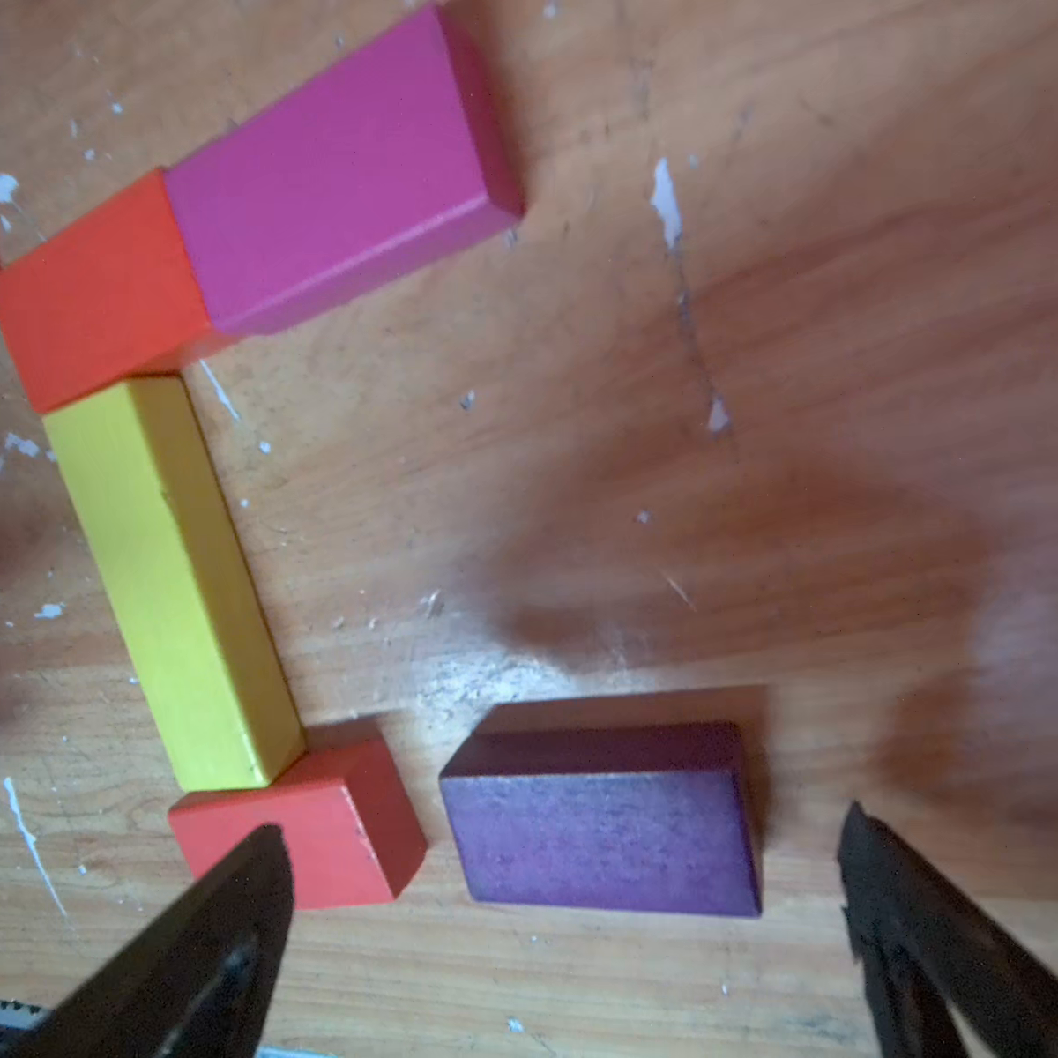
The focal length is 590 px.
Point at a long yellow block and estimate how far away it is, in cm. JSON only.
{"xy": [129, 446], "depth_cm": 12.7}
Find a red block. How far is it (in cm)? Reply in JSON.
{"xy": [340, 809], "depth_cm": 12.9}
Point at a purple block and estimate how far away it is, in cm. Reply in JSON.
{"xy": [364, 178], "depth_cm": 9.7}
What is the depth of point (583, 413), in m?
0.11
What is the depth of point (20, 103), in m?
0.14
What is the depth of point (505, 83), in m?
0.10
